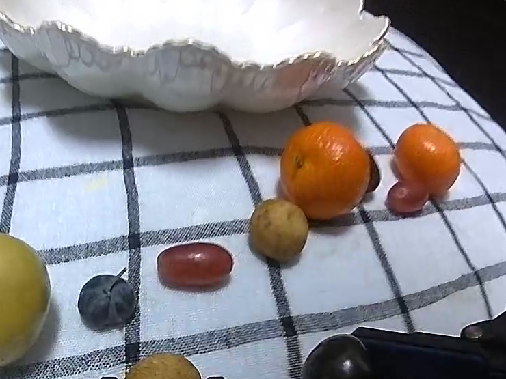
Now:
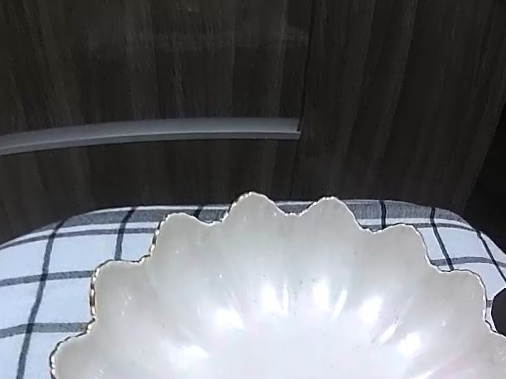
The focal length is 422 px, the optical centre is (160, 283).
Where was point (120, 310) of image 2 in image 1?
out of view
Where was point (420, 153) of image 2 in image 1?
out of view
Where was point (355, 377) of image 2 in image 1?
[221, 34]
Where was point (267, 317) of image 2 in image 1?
[144, 9]
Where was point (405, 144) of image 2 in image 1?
out of view
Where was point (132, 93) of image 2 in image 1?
out of view
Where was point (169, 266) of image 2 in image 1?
out of view
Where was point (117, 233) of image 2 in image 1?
out of view
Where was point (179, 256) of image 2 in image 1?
out of view
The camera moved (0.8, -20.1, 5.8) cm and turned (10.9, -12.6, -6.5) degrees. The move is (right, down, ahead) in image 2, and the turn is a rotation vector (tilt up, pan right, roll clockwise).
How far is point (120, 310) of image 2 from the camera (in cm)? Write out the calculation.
In image 1: out of view, so can't triangulate
Estimated depth ≈ 24.9 cm
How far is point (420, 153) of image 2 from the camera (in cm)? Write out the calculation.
In image 1: out of view, so can't triangulate
Estimated depth ≈ 65.2 cm
